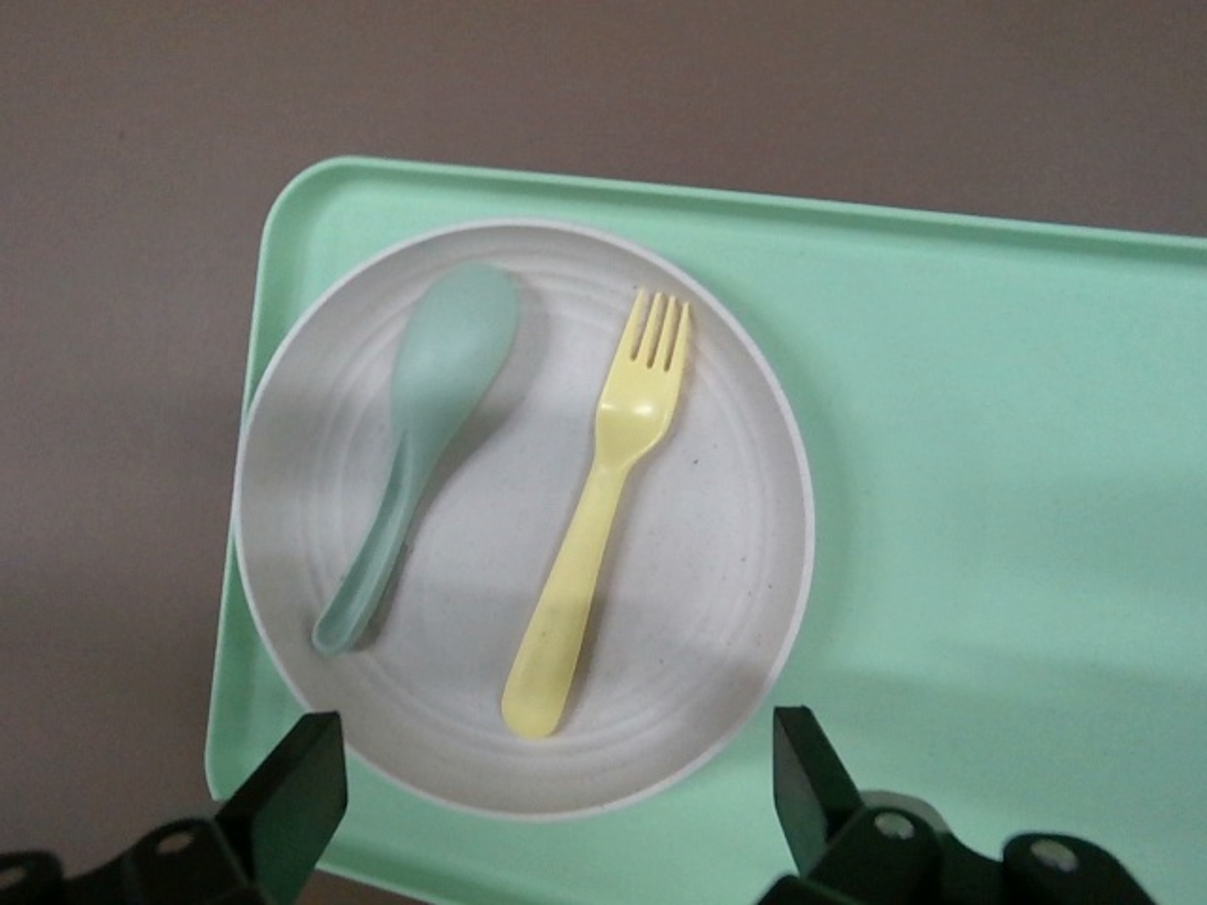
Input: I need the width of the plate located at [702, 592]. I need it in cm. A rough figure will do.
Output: 19
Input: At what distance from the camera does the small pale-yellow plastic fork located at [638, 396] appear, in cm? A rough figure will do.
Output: 24
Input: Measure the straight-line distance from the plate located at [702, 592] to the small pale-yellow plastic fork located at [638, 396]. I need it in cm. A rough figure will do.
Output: 7
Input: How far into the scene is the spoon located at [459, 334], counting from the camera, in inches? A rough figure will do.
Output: 9
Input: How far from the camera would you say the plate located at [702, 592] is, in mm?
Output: 247
